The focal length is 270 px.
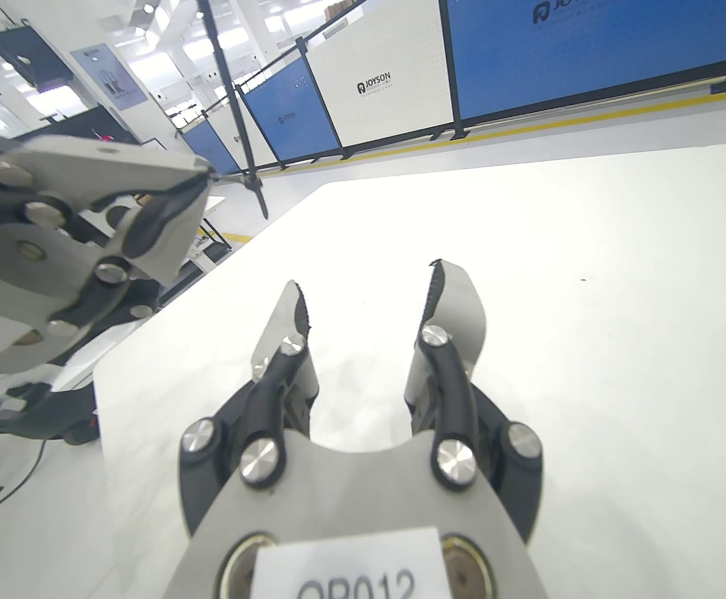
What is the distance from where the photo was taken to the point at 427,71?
2000 mm

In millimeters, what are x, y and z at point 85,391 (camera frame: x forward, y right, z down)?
(1249, -1425, 529)

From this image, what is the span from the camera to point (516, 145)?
172.9cm

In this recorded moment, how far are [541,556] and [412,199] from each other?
15.84 inches

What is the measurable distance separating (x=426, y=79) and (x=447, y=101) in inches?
9.34

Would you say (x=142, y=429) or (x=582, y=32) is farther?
(x=582, y=32)

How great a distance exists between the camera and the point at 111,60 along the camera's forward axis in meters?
3.383

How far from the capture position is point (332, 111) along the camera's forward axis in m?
2.629

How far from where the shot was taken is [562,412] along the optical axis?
0.514ft

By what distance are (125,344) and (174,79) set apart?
5.835m

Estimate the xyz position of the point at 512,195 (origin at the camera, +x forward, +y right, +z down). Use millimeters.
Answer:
(329, 185, -116)

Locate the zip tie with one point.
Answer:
(239, 125)

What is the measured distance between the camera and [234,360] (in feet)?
0.966

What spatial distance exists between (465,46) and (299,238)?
87.40 inches

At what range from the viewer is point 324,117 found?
271.9cm

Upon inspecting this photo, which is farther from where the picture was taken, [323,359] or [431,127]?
[431,127]

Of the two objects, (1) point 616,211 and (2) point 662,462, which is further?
(1) point 616,211

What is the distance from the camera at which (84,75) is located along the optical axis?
3254 mm
